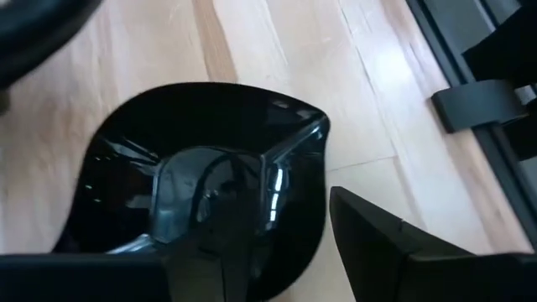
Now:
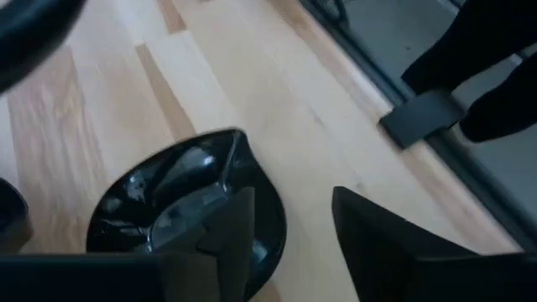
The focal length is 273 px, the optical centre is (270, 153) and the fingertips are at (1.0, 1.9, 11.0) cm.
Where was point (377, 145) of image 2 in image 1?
[422, 122]
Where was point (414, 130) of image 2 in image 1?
[465, 117]
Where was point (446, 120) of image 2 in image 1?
[500, 115]
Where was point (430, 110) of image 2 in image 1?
[485, 99]
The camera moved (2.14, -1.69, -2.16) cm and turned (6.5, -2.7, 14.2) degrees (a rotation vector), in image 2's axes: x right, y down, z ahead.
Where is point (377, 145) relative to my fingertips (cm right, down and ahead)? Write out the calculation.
Same point in image 1: (422, 122)
Lens distortion: small
Corrected for the turn = (422, 122) rotated by (-6.5, 2.7, -14.2) degrees = (428, 114)
Parallax in x = 428 - 377 = 51 px
Pixels from centre = 428 - 270 = 158 px
Depth = (focal length * move right - pixels from centre * move ahead) / parallax = (273 * 2.14 - 158 * (-2.16)) / 51 = (584.22 - (-341.28)) / 51 = 925.5 / 51 = 18.1 cm
Right of the camera = (x - centre x) * depth / focal length = (377 - 270) * 18.1 / 273 = 7.1 cm
Down from the camera = (y - centre y) * depth / focal length = (145 - 153) * 18.1 / 273 = -0.5 cm
Offset = (right, down, depth) - fingertips = (7.1, -0.5, 18.1) - (1.0, 1.9, 11.0) = (6.1, -2.4, 7.1) cm
Between the fingers? no
